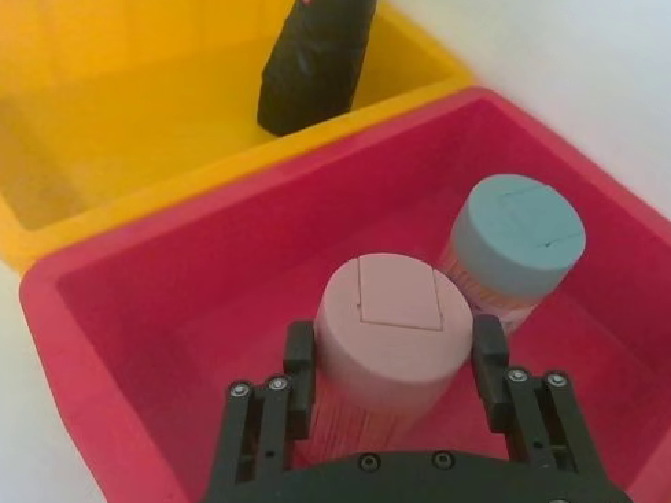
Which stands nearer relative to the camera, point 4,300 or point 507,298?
point 507,298

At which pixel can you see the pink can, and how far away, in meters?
(391, 341), 0.160 meters

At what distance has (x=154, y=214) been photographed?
0.632 ft

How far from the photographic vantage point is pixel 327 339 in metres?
0.163

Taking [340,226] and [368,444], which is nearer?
[368,444]

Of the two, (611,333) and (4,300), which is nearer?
(4,300)

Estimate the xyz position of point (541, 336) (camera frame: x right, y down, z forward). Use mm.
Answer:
(103, 43, 263)

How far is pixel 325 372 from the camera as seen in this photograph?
166mm

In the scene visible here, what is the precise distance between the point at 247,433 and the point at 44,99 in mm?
257

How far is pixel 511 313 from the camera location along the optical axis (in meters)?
0.214

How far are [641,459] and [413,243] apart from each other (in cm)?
14.9

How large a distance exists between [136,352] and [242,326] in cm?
4.4

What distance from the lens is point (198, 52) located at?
13.98 inches

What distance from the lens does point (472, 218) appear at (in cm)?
20.0

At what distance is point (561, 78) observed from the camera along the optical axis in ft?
0.857

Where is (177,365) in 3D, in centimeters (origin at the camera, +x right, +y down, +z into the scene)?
(-6.6, 4.8, 23.1)

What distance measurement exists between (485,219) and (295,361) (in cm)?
9.1

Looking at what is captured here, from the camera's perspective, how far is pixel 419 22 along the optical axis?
0.316 meters
